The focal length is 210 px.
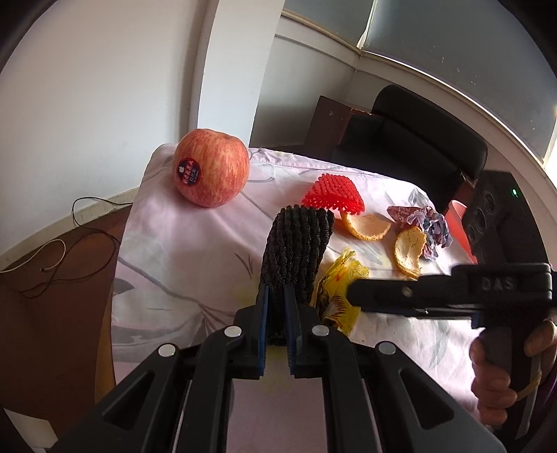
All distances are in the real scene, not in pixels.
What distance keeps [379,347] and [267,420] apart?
0.090 metres

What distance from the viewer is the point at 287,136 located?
139.7cm

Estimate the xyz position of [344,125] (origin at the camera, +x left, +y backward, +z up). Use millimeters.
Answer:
(-297, -816, 485)

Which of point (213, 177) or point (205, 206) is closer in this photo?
point (213, 177)

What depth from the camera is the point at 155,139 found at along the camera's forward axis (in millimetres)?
720

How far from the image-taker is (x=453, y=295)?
7.3 cm

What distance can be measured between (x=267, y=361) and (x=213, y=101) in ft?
2.782

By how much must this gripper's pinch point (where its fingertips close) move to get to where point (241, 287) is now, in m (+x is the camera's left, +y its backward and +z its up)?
(0.027, -0.031, -0.004)

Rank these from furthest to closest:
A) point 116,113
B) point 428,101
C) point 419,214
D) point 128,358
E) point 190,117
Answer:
point 428,101 > point 190,117 > point 116,113 > point 419,214 > point 128,358

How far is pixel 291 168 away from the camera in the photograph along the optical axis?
11.87 inches

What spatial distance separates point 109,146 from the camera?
595 millimetres

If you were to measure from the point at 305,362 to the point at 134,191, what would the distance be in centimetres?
102.5

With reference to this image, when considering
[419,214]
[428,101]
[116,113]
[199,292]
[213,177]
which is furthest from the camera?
[428,101]

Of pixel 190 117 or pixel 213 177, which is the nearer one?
pixel 213 177

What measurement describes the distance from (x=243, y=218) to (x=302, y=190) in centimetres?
10.3

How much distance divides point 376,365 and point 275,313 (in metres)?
0.065

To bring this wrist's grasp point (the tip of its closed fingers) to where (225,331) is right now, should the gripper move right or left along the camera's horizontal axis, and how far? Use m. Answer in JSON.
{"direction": "left", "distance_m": 0.020}

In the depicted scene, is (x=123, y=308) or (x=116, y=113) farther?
(x=116, y=113)

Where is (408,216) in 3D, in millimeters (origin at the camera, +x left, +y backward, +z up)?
(-165, -231, 25)

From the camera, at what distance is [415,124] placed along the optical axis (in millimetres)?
968

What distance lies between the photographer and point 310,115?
4.510 ft

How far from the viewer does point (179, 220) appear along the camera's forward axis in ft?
0.627

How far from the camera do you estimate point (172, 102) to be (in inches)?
25.81

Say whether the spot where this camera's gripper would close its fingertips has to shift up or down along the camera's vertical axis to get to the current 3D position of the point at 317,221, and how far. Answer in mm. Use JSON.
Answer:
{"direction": "up", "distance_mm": 45}

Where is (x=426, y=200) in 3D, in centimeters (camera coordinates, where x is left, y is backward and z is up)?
(-30.9, -36.2, 7.5)

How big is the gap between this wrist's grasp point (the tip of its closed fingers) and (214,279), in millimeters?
57

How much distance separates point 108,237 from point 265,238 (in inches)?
33.47
